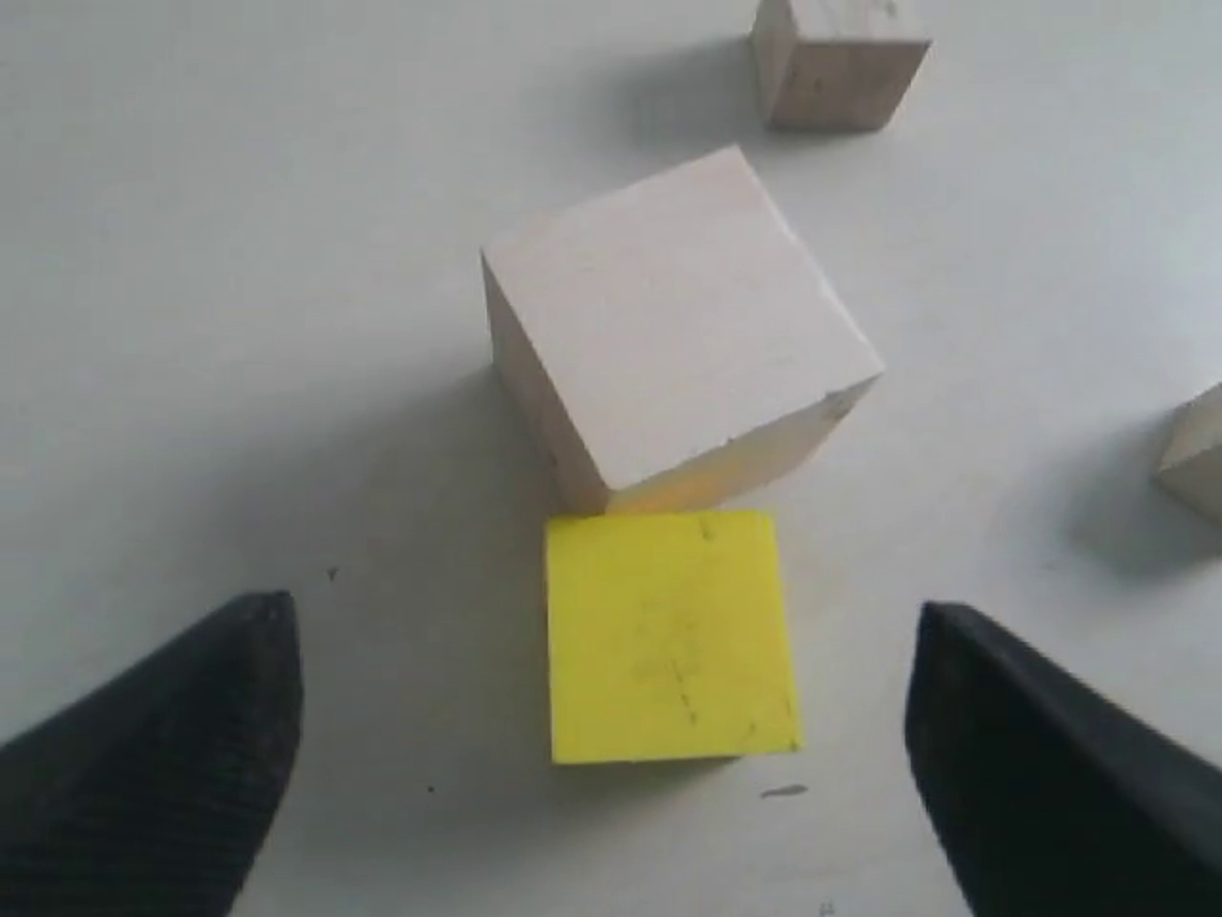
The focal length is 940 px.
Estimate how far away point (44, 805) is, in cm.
7.0
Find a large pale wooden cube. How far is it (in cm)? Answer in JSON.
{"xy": [680, 352], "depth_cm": 24.0}
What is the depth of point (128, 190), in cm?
33.3
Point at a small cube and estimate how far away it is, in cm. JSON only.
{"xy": [669, 644], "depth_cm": 22.9}
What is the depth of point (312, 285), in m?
0.325
